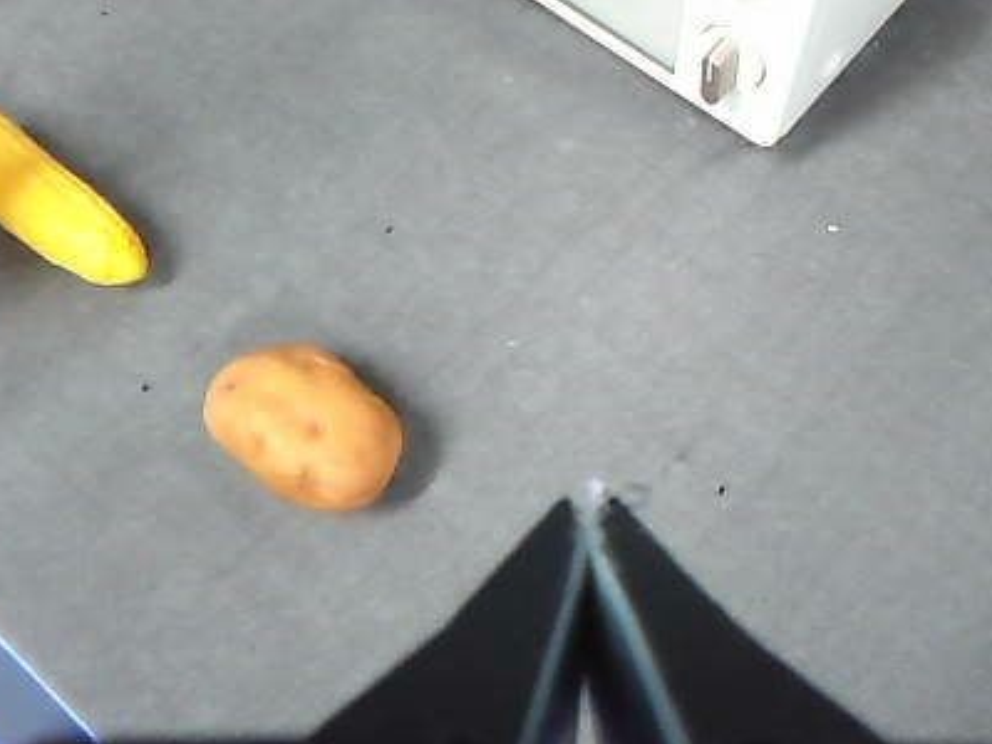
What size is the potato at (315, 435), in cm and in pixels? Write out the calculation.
Actual span ≈ 8.8 cm
Edges: (238, 358), (377, 497)
Span in pixels = sqrt((377 - 238)^2 + (497 - 358)^2) = 197 px
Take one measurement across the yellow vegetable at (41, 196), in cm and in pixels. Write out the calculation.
Actual span ≈ 4.0 cm
Edges: (11, 233), (65, 168)
Span in pixels = sqrt((65 - 11)^2 + (233 - 168)^2) = 85 px
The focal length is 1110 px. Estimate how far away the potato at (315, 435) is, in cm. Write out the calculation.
Depth = focal length * actual span / span in pixels = 1110 * 8.8 / 197 = 49.6 cm
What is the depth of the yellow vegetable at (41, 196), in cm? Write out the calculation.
Depth = focal length * actual span / span in pixels = 1110 * 4.0 / 85 = 52.2 cm
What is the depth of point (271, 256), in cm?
57.2
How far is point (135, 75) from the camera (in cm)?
61.7
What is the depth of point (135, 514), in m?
0.512
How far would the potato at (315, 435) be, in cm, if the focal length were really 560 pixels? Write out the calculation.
Depth = focal length * actual span / span in pixels = 560 * 8.8 / 197 = 25.0 cm
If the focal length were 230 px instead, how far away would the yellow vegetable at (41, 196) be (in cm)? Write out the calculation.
Depth = focal length * actual span / span in pixels = 230 * 4.0 / 85 = 10.8 cm
